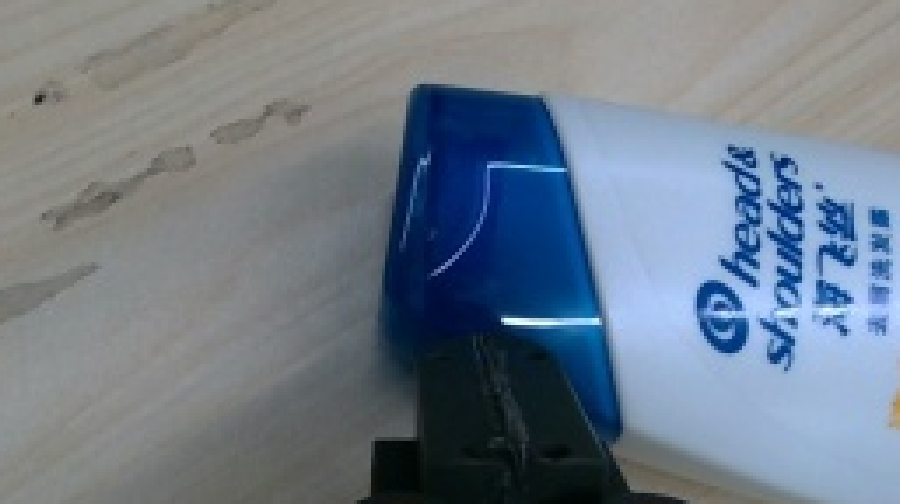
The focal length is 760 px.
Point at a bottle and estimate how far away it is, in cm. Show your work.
Pixel: (838, 320)
Endpoints: (752, 492), (814, 141)
Size in the image = √((814 - 752)² + (492 - 141)²) = 356 px
Real size ≈ 5.9 cm
Distance from the camera = focal length · real size / size in the image = 760 · 5.9 / 356 = 12.6 cm
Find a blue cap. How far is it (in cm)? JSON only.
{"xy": [488, 257], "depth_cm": 11.8}
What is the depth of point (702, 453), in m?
0.12
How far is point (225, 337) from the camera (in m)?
0.14
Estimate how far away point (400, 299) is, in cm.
10.7
